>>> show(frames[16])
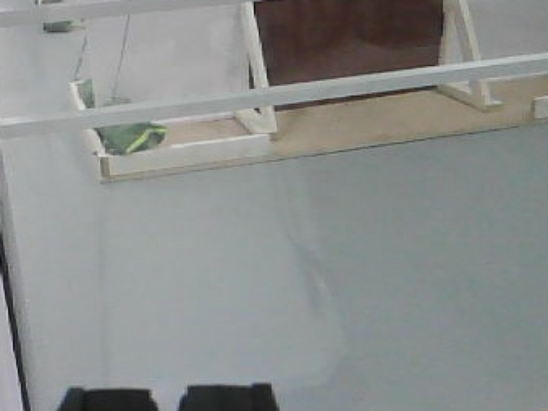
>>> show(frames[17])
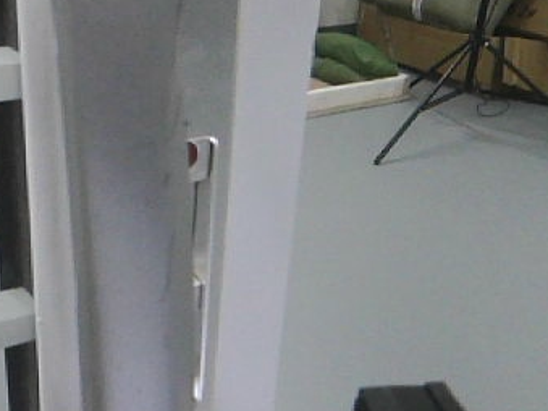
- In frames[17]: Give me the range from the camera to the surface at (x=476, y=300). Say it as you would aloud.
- One hundred ninety-three centimetres.
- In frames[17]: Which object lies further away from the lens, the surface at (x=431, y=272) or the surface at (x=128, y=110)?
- The surface at (x=431, y=272).
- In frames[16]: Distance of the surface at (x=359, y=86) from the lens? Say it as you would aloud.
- Fifty-three centimetres.
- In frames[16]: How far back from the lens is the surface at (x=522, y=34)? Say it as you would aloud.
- Fifty-six centimetres.
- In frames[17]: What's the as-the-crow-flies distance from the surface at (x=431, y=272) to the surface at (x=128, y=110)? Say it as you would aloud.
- One hundred ninety-one centimetres.
